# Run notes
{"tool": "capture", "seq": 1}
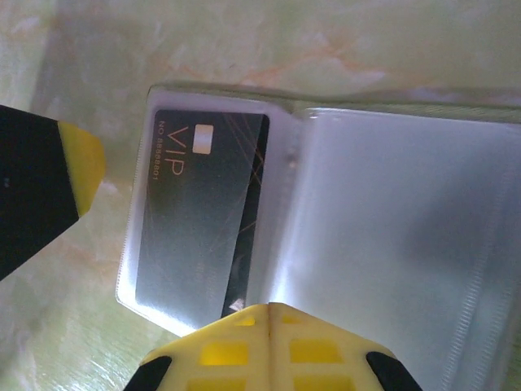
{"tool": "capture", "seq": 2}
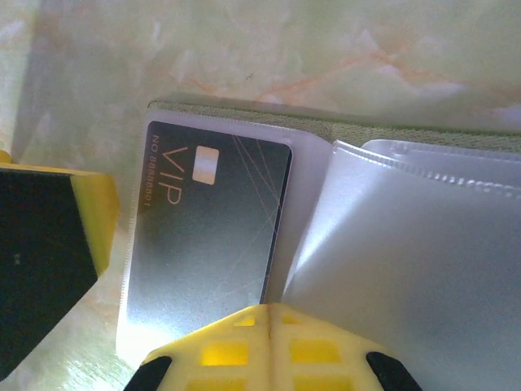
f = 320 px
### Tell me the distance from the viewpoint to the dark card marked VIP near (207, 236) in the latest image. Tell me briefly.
4.4 inches, roughly.

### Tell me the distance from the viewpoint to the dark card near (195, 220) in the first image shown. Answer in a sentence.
The camera is 4.9 inches from the dark card near (195, 220) in the first image shown.

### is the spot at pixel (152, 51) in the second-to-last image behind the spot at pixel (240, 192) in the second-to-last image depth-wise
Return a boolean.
True

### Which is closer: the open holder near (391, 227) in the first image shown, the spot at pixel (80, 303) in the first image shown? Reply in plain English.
Going with the open holder near (391, 227) in the first image shown.

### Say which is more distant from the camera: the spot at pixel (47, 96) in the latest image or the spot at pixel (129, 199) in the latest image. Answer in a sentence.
The more distant is the spot at pixel (47, 96) in the latest image.

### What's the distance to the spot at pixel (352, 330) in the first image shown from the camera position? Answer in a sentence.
It's about 4.4 inches away.

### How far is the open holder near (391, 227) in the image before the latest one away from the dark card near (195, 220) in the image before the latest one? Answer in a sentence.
My estimate is 2.8 inches.

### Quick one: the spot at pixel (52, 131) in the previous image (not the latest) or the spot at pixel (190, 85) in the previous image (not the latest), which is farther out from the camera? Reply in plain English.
Looks like the spot at pixel (190, 85) in the previous image (not the latest).

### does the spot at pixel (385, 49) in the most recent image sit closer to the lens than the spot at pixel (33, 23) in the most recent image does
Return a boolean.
True

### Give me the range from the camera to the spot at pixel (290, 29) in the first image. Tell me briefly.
Somewhere near 4.8 inches.

